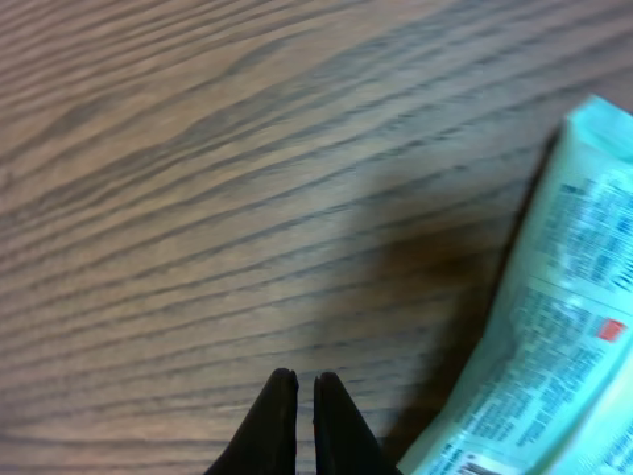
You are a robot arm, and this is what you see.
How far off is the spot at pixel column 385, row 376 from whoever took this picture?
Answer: 137 mm
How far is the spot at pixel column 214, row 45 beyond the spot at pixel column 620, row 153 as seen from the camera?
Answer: 47 mm
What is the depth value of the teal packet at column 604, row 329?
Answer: 96 mm
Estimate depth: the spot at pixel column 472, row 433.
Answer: 104 mm
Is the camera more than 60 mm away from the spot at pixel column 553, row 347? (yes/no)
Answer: Yes
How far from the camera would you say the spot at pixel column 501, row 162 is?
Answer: 125 mm
